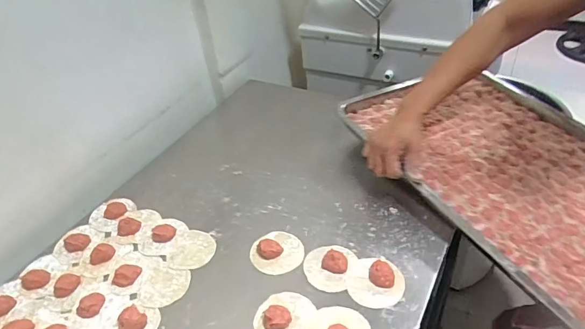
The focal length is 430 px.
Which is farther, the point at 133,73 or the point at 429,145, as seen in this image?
the point at 133,73

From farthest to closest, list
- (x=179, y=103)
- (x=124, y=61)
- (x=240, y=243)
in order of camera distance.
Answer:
(x=179, y=103) > (x=124, y=61) > (x=240, y=243)

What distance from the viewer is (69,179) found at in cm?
82.7

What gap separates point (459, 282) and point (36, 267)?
1218 mm

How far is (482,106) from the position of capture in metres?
0.878

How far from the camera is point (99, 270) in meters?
0.673

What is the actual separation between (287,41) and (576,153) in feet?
2.530

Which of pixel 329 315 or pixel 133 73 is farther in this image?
pixel 133 73

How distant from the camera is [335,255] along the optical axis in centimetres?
63.8

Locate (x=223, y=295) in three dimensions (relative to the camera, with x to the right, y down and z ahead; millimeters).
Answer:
(-101, 192, 623)

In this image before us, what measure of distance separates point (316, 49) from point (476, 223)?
71.9cm

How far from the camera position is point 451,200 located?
0.675 meters

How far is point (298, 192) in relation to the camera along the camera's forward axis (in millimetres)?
774

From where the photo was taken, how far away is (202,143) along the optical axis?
913 mm

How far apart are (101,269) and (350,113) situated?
52.6 centimetres

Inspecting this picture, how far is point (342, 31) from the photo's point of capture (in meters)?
1.109

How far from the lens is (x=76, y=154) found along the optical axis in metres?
0.843

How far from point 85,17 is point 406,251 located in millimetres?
733

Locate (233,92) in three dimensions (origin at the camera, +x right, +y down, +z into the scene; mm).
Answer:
(-149, -182, 1080)

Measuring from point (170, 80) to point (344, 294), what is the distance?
62.7 cm

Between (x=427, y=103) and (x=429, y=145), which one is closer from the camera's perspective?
(x=427, y=103)

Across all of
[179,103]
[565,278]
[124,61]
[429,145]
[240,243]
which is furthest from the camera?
[179,103]

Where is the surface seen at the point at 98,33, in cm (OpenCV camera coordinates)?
(-38.4, -26.0, 84.4)
